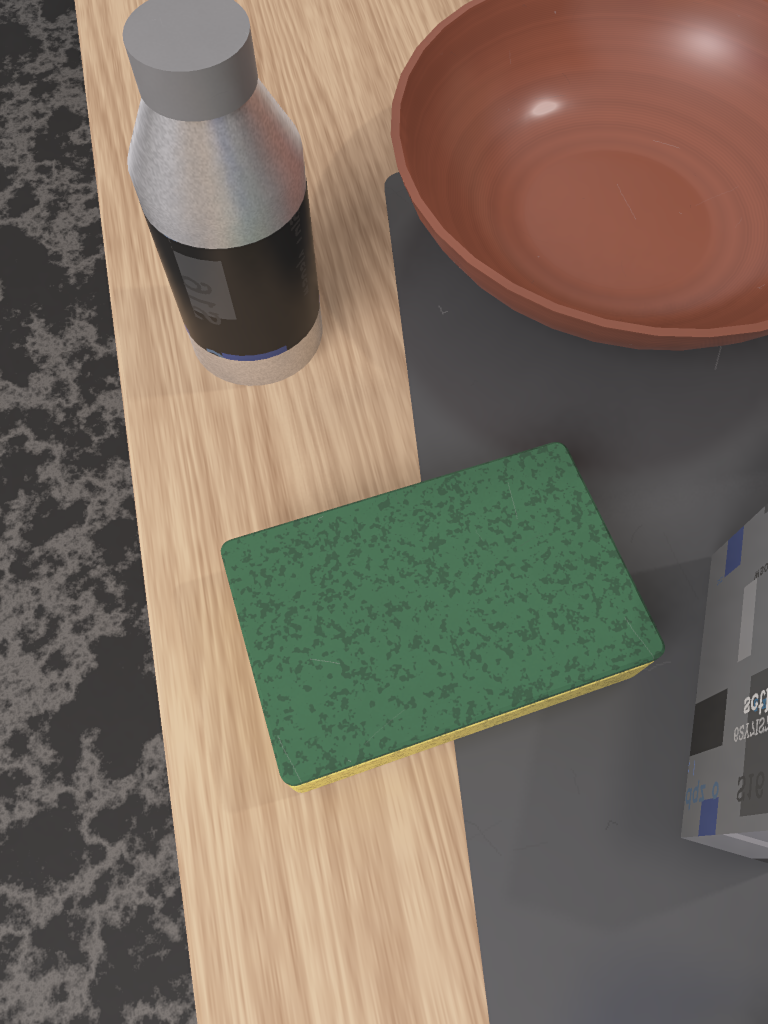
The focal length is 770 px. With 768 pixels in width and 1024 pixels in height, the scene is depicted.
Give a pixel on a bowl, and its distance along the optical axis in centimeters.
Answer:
(598,162), 31.5 centimeters

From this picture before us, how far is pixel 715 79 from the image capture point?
313 mm

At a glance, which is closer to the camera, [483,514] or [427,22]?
[483,514]

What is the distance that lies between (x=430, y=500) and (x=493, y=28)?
0.672ft

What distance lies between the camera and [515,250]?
295mm

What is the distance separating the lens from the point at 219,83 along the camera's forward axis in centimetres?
18.1

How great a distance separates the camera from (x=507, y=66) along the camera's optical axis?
311 millimetres

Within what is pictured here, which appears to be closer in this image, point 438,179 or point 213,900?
point 213,900

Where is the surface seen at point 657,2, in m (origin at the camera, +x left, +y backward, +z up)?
(-0.110, -0.308, 0.204)

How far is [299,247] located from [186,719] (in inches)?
5.69

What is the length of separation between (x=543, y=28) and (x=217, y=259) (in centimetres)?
19.1

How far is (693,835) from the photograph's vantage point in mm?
204

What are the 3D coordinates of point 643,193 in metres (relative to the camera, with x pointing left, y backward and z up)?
(-0.104, -0.308, 0.128)

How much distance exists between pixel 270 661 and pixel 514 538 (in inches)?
3.02

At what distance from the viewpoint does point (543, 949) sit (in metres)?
0.202

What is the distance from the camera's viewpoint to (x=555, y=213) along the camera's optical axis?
0.996 ft

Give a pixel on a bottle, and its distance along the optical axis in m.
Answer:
(223,191), 0.200 m

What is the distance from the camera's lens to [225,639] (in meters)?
0.236

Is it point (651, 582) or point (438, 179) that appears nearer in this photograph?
point (651, 582)
